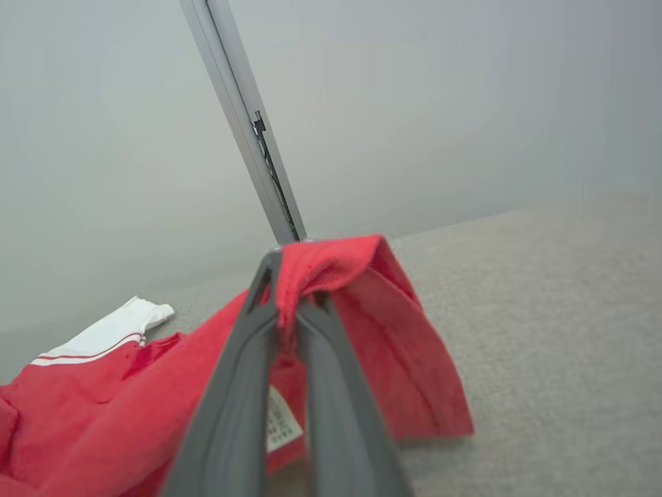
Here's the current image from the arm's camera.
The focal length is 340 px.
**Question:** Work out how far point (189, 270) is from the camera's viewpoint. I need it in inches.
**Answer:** 27.9

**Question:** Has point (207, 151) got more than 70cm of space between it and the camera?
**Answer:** no

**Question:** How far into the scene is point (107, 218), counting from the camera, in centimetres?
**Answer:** 64.1

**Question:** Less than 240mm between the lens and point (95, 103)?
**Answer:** no

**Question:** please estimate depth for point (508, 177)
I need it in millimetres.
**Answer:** 604

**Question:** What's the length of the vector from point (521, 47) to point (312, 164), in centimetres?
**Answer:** 34.9

